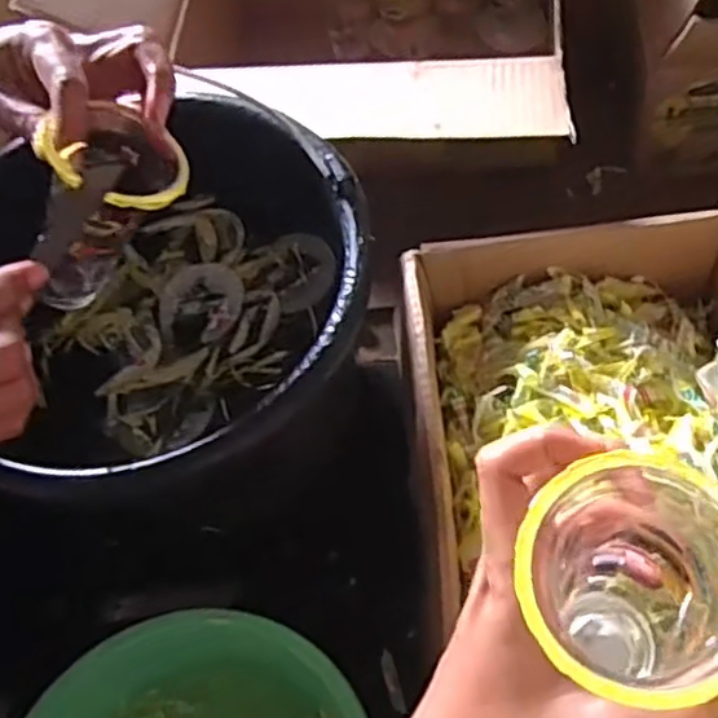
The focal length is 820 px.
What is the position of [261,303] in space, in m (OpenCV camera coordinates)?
(-0.063, -0.039, 0.572)

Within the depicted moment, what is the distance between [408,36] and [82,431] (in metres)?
0.496

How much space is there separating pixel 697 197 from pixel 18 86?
0.558 m

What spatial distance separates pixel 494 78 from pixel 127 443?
1.265 ft

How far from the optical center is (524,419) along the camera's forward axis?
0.532 m

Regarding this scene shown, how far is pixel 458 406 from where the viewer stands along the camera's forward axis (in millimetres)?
591

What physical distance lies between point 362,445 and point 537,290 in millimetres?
184

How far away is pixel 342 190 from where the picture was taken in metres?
0.501

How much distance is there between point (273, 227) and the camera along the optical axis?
0.601 metres

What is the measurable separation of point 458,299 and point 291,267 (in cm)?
12.8

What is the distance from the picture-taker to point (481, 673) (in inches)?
10.26

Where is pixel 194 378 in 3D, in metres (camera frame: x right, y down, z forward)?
(-0.105, 0.012, 0.558)

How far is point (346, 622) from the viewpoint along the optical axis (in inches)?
24.59

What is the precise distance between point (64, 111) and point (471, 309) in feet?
1.029

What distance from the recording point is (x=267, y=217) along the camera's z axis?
60.3 centimetres

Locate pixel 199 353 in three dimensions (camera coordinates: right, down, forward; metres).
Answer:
(-0.103, -0.004, 0.564)

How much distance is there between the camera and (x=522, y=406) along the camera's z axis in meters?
0.540

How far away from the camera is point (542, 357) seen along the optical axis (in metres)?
0.561
